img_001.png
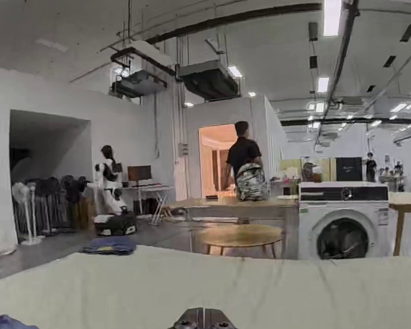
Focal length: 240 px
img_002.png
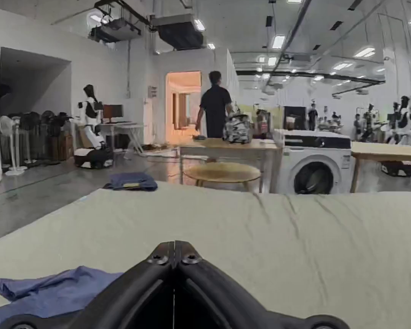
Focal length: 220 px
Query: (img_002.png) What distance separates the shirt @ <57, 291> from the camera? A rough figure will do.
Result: 0.3 m
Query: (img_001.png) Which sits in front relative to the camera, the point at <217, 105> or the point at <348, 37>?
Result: the point at <348, 37>
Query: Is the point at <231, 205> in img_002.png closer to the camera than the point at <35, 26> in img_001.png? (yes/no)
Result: yes
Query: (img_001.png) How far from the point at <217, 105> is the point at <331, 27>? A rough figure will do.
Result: 3.9 m
